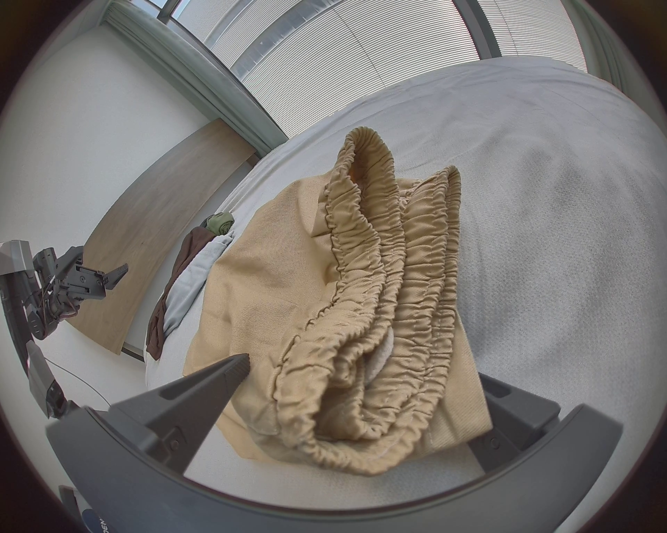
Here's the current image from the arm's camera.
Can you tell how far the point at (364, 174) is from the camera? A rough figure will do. 93 mm
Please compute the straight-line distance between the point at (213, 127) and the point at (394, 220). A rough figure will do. 1494 mm
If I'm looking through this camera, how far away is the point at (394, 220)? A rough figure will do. 86 mm
